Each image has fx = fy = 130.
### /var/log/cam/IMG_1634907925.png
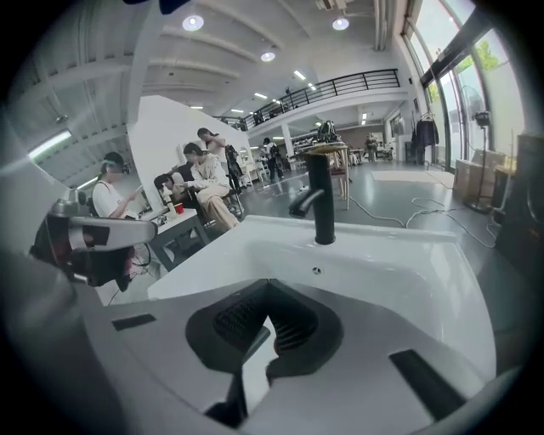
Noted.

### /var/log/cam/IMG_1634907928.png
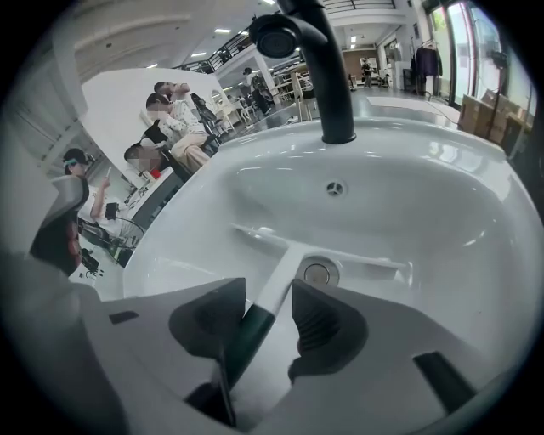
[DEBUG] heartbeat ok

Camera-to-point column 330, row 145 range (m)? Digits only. 0.144
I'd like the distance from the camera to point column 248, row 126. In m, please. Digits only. 2.936
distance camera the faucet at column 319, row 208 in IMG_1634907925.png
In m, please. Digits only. 0.236
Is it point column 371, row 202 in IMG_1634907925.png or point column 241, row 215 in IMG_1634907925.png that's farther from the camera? point column 241, row 215 in IMG_1634907925.png
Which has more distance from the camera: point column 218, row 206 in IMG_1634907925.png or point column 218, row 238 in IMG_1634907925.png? point column 218, row 206 in IMG_1634907925.png
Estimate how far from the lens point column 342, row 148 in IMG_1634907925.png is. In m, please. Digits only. 1.004
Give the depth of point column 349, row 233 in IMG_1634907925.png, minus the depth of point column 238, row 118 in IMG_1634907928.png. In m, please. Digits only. -3.451
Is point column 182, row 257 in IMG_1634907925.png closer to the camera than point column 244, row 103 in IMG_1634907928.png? yes
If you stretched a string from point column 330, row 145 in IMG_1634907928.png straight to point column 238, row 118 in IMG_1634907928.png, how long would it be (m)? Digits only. 4.962
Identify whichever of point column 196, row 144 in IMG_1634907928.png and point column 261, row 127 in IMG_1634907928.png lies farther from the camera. point column 261, row 127 in IMG_1634907928.png
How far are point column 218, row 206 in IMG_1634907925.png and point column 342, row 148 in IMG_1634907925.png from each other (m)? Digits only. 1.303
